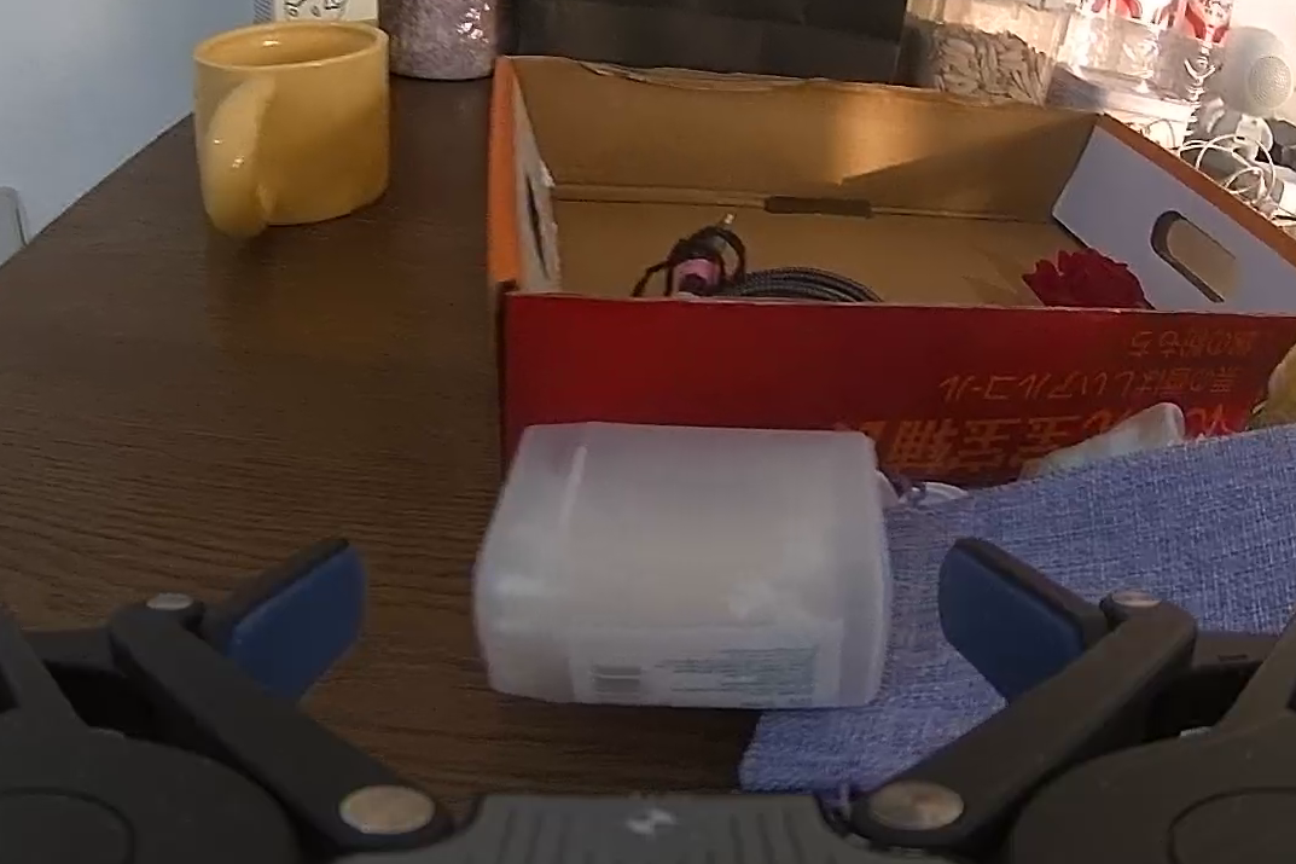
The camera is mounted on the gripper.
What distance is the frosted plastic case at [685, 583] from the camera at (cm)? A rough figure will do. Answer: 17 centimeters
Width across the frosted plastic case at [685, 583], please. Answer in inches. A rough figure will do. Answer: 3 inches
